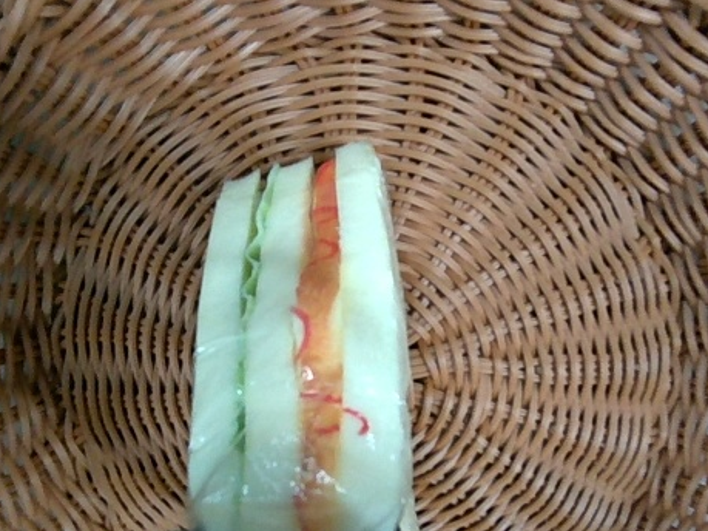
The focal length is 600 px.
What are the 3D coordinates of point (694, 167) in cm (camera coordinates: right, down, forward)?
(10.2, -2.9, 18.0)

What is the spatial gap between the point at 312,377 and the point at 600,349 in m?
0.113

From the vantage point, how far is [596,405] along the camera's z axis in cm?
19.6

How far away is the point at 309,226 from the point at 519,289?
79 mm

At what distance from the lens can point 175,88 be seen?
0.198 metres

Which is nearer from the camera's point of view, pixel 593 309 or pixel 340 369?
pixel 340 369

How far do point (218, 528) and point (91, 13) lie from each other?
0.461ft

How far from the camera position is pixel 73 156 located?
19.3 centimetres

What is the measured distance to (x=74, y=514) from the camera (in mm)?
203

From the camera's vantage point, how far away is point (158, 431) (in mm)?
206

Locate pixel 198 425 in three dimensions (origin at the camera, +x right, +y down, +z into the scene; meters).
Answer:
(-0.034, 0.035, 0.129)

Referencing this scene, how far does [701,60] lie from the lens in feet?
0.537

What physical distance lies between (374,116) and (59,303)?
0.412ft

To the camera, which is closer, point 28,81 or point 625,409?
point 28,81

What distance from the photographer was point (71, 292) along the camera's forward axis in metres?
0.205

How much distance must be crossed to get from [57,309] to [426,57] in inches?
5.96

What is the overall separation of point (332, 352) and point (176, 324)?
0.295ft

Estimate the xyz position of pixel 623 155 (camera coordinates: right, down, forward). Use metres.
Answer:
(0.087, -0.035, 0.196)

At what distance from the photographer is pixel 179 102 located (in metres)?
0.201

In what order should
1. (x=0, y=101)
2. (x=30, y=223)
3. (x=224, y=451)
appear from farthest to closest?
(x=30, y=223) > (x=0, y=101) > (x=224, y=451)

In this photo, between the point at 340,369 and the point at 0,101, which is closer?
the point at 340,369

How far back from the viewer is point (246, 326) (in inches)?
5.50

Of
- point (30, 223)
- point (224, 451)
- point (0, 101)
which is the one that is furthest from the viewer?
point (30, 223)
